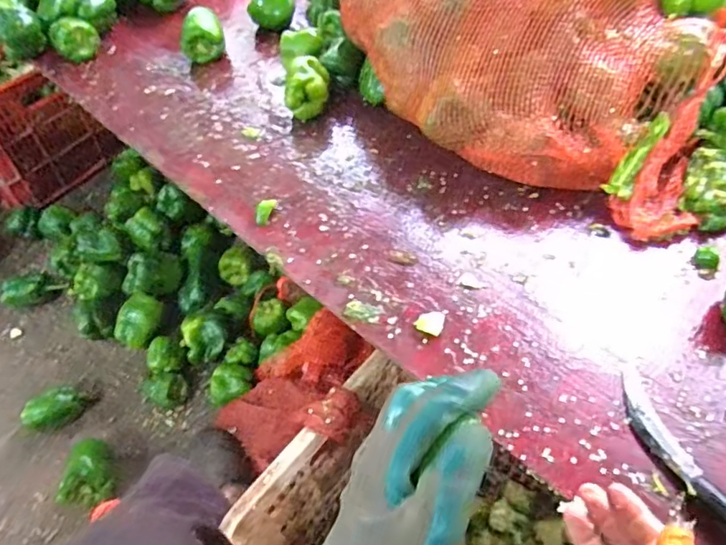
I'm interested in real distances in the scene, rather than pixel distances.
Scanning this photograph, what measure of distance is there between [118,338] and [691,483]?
814 mm

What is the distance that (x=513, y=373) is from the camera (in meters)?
0.537

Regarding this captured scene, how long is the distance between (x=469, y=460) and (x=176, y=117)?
27.35 inches

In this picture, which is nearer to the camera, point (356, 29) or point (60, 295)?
point (356, 29)

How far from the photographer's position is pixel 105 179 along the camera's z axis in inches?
45.68

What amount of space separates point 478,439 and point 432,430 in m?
0.028

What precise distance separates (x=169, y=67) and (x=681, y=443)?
0.861m

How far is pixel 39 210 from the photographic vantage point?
1046 millimetres

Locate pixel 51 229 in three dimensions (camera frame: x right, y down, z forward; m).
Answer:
(-0.580, -0.081, 1.024)

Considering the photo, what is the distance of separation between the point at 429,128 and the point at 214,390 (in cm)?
51.6

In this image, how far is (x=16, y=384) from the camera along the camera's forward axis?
89.8cm

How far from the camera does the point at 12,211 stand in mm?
1042

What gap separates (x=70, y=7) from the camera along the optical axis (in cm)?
88.9

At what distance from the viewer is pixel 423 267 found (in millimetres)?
624

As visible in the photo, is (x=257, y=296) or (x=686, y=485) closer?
(x=686, y=485)

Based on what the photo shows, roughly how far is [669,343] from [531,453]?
0.187 m

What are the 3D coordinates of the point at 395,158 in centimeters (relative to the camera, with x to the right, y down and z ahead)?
(4.4, -15.3, 74.1)

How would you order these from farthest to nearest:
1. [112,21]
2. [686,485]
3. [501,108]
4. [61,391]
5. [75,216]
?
[75,216] > [112,21] > [61,391] > [501,108] > [686,485]

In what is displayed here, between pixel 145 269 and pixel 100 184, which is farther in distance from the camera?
pixel 100 184

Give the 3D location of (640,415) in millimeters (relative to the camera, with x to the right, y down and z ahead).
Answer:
(252, 130, 501)

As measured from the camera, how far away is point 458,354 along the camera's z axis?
55.4cm

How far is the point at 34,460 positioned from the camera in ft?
2.682

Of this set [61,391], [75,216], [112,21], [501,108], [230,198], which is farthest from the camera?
[75,216]
